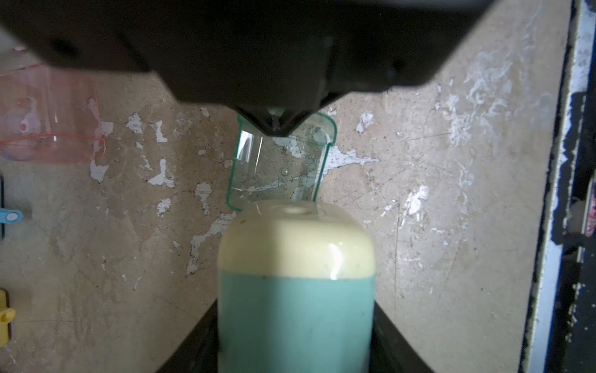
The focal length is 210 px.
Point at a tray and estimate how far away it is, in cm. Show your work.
Pixel: (283, 161)
Edges: (233, 164), (325, 160)
Size in the image = sqrt((325 - 233)^2 + (164 - 160)^2) = 92 px
Actual size ≈ 6.6 cm
Distance from the camera = focal length * actual size / size in the image = 210 * 6.6 / 92 = 15.1 cm
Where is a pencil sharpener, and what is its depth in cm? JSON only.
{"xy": [296, 290], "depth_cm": 6.2}
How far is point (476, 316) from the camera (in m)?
0.132
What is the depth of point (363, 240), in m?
0.069
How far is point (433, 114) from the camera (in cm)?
13.1
